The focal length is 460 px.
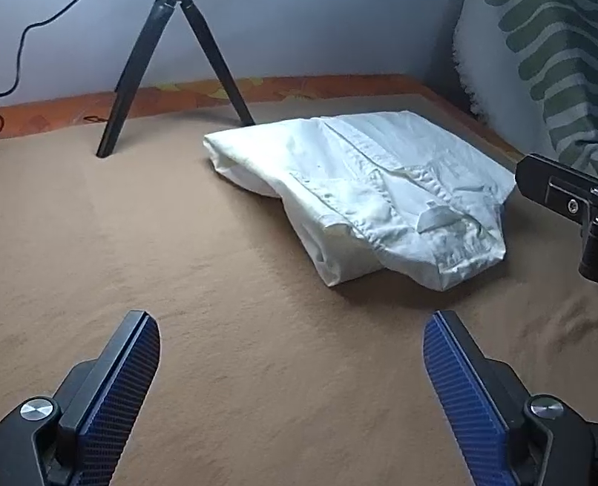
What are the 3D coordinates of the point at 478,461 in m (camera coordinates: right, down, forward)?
(0.033, 0.042, 0.074)

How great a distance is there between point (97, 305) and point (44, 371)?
0.059 m

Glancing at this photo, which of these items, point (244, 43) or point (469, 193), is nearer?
point (469, 193)

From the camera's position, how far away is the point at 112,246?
316 millimetres

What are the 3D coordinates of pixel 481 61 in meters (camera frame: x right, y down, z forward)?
(0.307, -0.297, 0.675)

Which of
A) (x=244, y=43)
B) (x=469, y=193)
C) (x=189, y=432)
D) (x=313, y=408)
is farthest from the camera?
(x=244, y=43)

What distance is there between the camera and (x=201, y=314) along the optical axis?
0.290 m

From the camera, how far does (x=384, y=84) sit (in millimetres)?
699

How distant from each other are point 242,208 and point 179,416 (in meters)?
0.197

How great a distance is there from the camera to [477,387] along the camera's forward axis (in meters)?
0.082

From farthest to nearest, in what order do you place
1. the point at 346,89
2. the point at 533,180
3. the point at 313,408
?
the point at 346,89 > the point at 313,408 > the point at 533,180

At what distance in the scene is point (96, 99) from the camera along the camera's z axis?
1.589 feet

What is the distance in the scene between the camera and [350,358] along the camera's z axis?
11.44 inches

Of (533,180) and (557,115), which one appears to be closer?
(533,180)

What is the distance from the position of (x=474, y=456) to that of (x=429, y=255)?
0.259 metres

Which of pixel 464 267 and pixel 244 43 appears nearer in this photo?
pixel 464 267

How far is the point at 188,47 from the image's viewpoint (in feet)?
1.732

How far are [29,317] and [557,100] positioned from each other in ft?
2.404

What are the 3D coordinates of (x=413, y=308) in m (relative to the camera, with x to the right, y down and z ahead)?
(0.086, 0.050, 0.334)

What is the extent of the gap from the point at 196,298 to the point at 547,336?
0.927ft

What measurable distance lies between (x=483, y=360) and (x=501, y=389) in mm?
10

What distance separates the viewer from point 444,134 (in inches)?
18.93

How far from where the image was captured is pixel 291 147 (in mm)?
392
